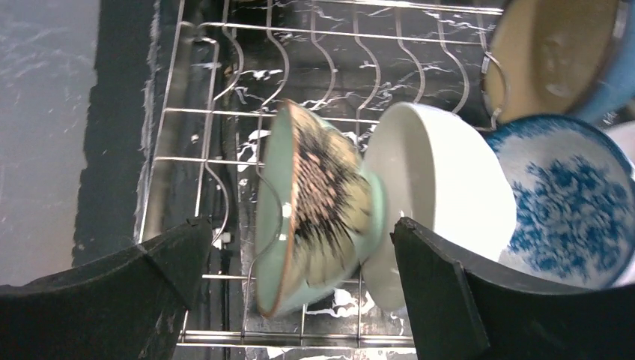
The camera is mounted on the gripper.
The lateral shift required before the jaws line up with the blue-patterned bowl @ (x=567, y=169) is 6.7 inches to the right.
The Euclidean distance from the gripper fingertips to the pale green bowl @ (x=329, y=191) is 0.8 inches.
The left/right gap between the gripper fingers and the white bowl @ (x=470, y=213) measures 2.9 inches to the right.
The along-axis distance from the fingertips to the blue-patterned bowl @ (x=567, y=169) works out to 2.2 inches.
